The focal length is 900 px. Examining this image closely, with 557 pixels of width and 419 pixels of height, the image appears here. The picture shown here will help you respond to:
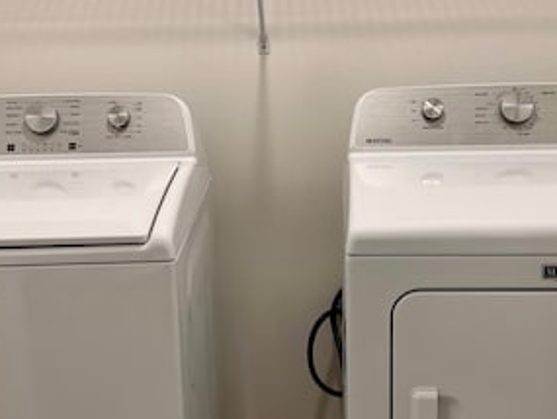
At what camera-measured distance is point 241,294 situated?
248 cm

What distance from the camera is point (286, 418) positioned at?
8.41 feet

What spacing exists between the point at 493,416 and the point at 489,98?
31.2 inches

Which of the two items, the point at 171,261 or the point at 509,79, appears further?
the point at 509,79

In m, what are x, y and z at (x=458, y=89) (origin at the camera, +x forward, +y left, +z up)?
(2.10, -0.42, 0.28)

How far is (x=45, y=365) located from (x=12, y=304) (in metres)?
0.12

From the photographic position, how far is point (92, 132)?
2.12 meters

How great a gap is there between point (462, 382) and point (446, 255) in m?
0.24

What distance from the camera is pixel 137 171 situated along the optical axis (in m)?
1.96

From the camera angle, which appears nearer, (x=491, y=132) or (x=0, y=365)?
(x=0, y=365)

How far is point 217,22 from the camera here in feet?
7.57

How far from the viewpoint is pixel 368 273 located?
1.55 meters

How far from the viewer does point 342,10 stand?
230cm

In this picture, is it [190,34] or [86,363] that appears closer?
[86,363]

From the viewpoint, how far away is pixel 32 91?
2355 mm

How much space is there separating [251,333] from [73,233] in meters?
1.05

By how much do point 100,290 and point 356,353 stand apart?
462 millimetres

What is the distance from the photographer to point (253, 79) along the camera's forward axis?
7.66 ft

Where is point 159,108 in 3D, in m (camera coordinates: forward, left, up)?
(2.11, 0.28, 0.23)

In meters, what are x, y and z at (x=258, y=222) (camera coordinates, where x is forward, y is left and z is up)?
(2.43, 0.05, -0.03)

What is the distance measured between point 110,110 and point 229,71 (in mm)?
364
